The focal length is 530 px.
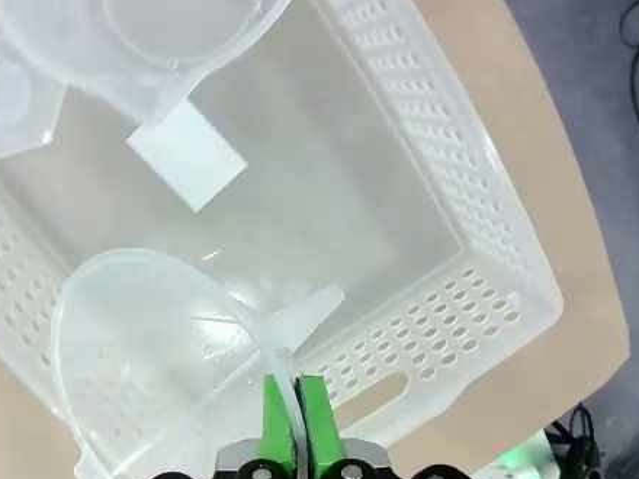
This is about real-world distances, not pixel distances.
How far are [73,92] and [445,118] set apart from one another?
175 millimetres

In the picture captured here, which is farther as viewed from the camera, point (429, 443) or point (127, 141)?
point (429, 443)

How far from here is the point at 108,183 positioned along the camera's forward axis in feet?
0.817

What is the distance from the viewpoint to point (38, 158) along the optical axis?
238mm

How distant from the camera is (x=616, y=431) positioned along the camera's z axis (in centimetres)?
154.0

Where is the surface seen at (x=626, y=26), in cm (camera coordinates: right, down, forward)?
(79.3, -54.9, 111.5)

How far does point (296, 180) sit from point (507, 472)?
42.9cm

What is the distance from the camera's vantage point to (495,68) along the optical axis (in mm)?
260

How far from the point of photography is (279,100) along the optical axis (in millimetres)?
250

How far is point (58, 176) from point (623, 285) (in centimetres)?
151.0

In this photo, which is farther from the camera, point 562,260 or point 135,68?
point 562,260

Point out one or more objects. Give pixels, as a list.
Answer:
- white basket [459, 196]
- clear funnel [145, 340]

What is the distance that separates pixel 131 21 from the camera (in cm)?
22.7

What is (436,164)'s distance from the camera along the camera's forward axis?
0.847ft

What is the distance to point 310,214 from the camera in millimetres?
270

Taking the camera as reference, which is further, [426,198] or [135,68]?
[426,198]

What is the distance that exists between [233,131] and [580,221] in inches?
8.28

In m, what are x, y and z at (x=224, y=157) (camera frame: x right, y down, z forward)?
(-0.047, -0.041, 0.254)
